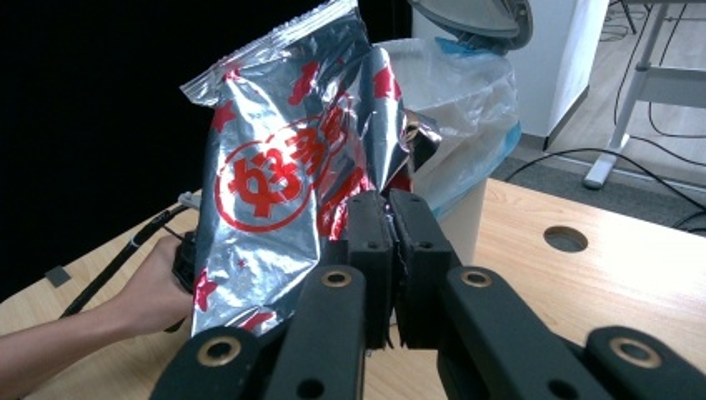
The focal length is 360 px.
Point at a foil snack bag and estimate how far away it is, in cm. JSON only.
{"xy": [300, 94], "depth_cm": 15.6}
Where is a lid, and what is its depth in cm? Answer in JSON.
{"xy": [488, 22], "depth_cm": 28.8}
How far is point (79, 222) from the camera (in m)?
1.22
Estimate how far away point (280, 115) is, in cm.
15.0
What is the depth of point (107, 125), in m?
1.19
